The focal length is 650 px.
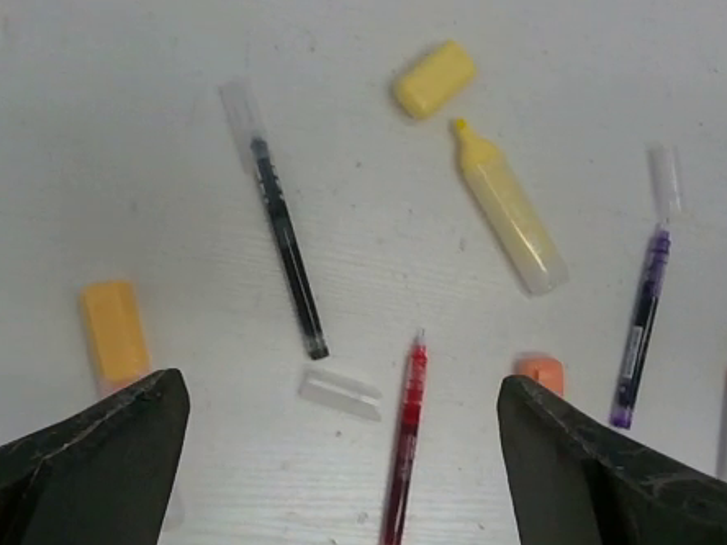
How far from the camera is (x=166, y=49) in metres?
0.32

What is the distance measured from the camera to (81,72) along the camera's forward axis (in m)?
0.31

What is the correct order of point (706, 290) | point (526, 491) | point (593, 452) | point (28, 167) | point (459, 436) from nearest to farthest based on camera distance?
point (593, 452), point (526, 491), point (28, 167), point (459, 436), point (706, 290)

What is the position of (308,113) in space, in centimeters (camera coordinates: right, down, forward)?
(-2.8, -8.0, 33.1)

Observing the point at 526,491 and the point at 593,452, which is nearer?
the point at 593,452

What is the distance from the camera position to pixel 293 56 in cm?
33.1

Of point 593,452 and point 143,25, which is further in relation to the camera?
point 143,25

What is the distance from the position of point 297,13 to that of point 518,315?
7.65 inches

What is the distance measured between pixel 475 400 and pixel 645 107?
0.20m

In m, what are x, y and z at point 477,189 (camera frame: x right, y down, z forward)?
(0.060, -0.043, 0.341)

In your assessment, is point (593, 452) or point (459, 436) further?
point (459, 436)

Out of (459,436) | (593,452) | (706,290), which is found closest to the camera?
(593,452)

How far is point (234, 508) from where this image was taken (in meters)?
0.31

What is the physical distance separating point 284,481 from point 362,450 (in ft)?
0.14

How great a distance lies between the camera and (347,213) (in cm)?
33.2

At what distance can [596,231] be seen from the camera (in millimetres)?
364

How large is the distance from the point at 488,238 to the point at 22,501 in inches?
11.58

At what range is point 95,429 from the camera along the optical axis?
4.09 inches

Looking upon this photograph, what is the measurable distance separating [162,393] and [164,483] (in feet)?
0.07

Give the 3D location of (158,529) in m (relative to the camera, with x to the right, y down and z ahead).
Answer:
(-0.043, 0.054, 0.132)

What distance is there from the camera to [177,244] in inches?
12.27

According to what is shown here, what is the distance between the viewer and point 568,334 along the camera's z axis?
35.6 centimetres

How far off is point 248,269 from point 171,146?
6.9 centimetres
